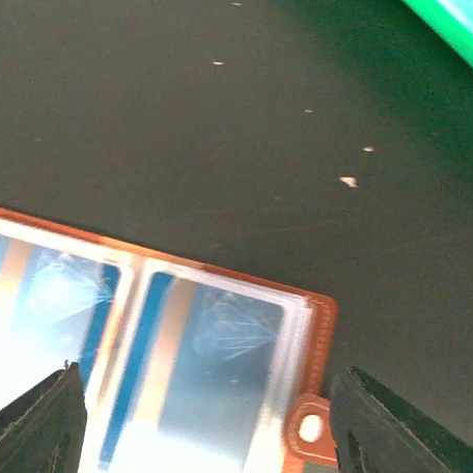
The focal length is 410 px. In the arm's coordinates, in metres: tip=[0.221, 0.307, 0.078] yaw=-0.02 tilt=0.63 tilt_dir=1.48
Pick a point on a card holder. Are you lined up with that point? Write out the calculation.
Card holder: pixel (118, 348)
Spot straight below the gripper: (199, 362)
Gap right in the picture: about -0.032 m
Gap up in the picture: about 0.006 m
Picture right, in the arm's axes = (cos(yaw), sin(yaw)) = (cos(-0.02), sin(-0.02)) = (1.000, -0.020)
Picture up, in the arm's axes = (-sin(yaw), cos(yaw)) = (0.020, 1.000)
Move = gap right * picture right + gap up * picture up = -0.032 * (1.000, -0.020) + 0.006 * (0.020, 1.000) = (-0.032, 0.007) m
Goal = tip + move = (0.221, 0.307) + (-0.032, 0.007) = (0.189, 0.314) m
Distance to move = sqrt((-0.032)^2 + 0.007^2) = 0.033 m
Lined up (within 0.02 m)? 0.033 >= 0.02, so no
